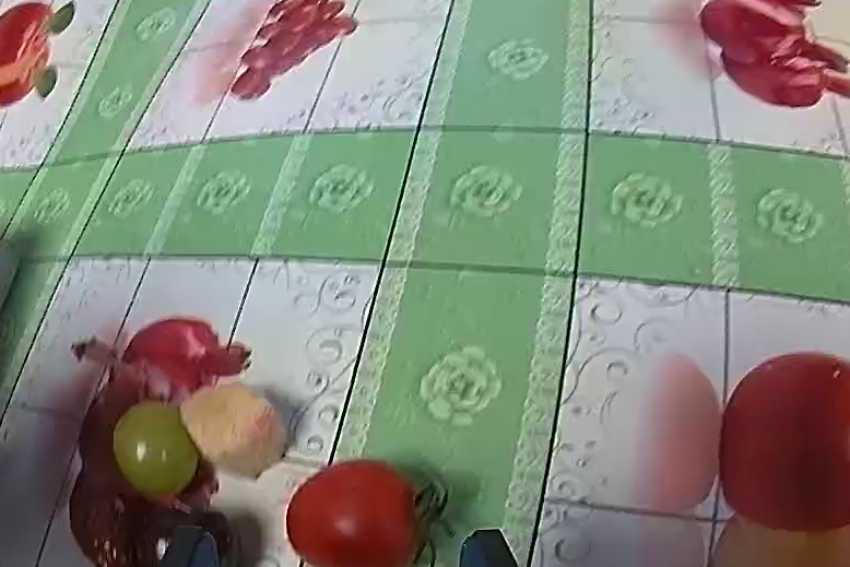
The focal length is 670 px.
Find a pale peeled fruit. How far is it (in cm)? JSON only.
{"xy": [233, 429], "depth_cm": 18.6}
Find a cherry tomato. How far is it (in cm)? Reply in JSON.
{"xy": [353, 519], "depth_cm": 15.1}
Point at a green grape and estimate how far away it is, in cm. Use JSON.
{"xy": [156, 448], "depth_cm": 18.9}
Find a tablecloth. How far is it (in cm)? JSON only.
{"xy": [646, 200], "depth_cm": 19.0}
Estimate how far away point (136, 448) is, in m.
0.190
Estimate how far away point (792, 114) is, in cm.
18.4
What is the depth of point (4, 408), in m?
0.246
